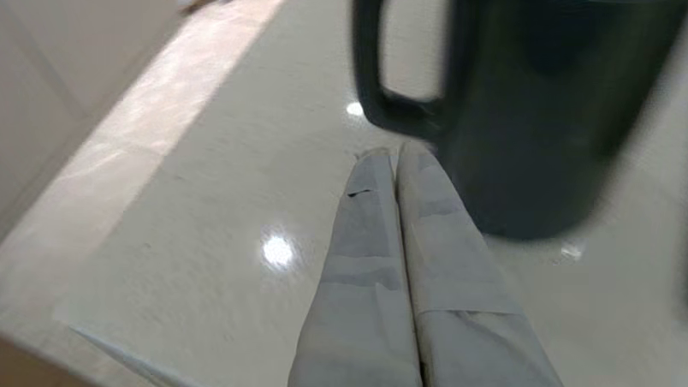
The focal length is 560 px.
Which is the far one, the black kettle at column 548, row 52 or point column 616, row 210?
Point column 616, row 210

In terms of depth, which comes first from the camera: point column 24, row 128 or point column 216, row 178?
Point column 216, row 178

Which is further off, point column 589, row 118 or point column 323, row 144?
Point column 323, row 144

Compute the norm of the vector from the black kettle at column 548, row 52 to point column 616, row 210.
About 212 mm

